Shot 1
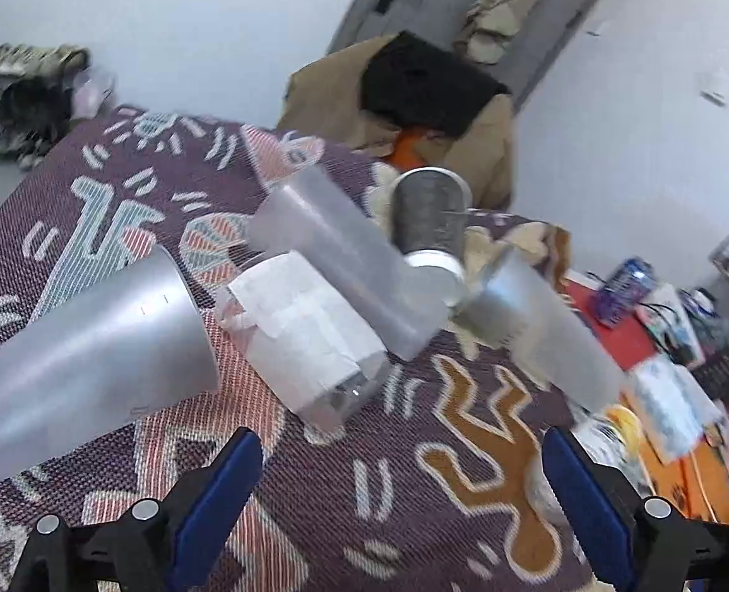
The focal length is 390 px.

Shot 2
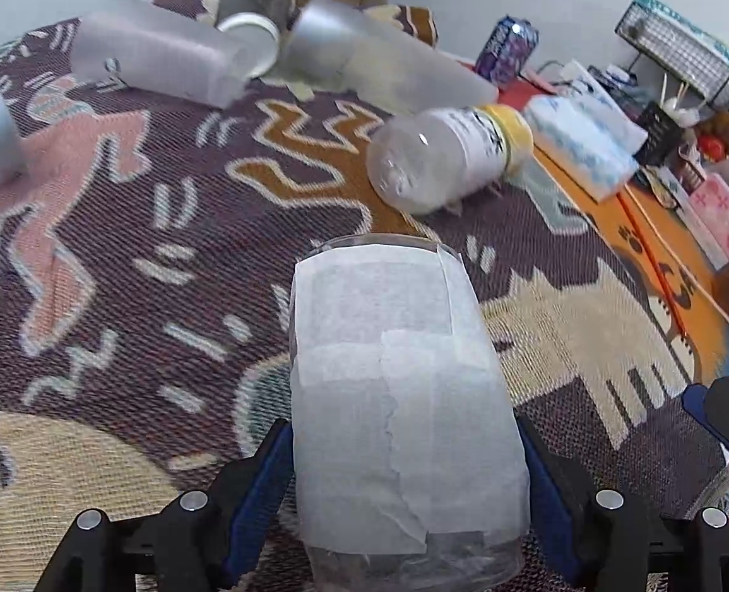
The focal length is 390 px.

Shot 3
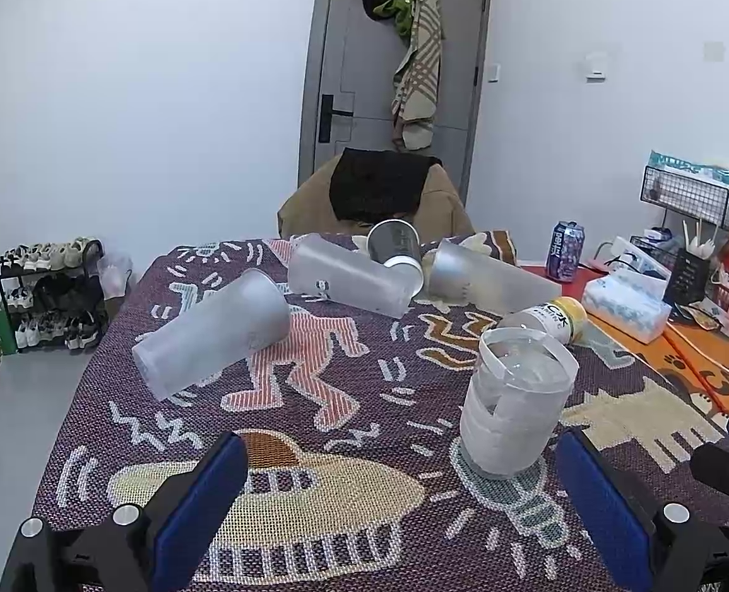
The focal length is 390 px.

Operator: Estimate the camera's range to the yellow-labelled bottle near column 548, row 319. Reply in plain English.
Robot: By my estimate, the yellow-labelled bottle near column 548, row 319 is 0.397 meters from the camera.
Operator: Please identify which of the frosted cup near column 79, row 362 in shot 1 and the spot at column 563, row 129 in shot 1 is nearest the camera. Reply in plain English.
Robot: Checking the frosted cup near column 79, row 362 in shot 1 against the spot at column 563, row 129 in shot 1, the one with less depth is the frosted cup near column 79, row 362 in shot 1.
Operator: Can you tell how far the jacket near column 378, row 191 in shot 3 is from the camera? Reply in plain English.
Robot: The jacket near column 378, row 191 in shot 3 lies at roughly 1.154 meters from the camera.
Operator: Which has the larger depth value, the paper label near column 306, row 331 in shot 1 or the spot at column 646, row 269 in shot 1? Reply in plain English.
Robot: Comparing the spot at column 646, row 269 in shot 1 and the paper label near column 306, row 331 in shot 1, the more distant object is the spot at column 646, row 269 in shot 1.
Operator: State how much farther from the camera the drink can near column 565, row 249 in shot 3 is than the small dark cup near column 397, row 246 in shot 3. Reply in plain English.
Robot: The depth gap between the small dark cup near column 397, row 246 in shot 3 and the farther drink can near column 565, row 249 in shot 3 is 0.095 meters.
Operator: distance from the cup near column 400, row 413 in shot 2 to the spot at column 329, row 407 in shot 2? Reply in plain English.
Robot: Straight-line distance, the cup near column 400, row 413 in shot 2 to the spot at column 329, row 407 in shot 2: 0.017 meters.
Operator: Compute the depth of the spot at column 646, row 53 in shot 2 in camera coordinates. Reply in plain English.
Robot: Looking through the camera, the spot at column 646, row 53 in shot 2 is about 0.508 meters away.
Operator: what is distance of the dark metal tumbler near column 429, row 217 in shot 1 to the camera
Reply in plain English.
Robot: The dark metal tumbler near column 429, row 217 in shot 1 has a depth from the camera of 0.355 meters.
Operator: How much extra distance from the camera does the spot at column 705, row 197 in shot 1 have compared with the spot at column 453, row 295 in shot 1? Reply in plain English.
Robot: The additional distance from the camera to the spot at column 705, row 197 in shot 1, beyond the spot at column 453, row 295 in shot 1, is 0.396 meters.
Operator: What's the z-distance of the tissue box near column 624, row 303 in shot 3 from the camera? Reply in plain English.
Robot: Looking through the camera, the tissue box near column 624, row 303 in shot 3 is about 0.514 meters away.
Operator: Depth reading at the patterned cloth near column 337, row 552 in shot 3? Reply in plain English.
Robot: The depth of the patterned cloth near column 337, row 552 in shot 3 is 0.205 meters.
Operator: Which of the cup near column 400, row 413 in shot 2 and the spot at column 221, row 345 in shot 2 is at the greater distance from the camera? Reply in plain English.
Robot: Between the cup near column 400, row 413 in shot 2 and the spot at column 221, row 345 in shot 2, the object deeper in the scene is the spot at column 221, row 345 in shot 2.
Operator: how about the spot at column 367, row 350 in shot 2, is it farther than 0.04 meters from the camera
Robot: yes
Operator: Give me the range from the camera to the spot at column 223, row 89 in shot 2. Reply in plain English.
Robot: The estimated depth of the spot at column 223, row 89 in shot 2 from the camera is 0.260 meters.
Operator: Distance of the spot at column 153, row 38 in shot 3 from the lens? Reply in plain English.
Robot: The camera sees the spot at column 153, row 38 in shot 3 at a depth of 1.318 meters.
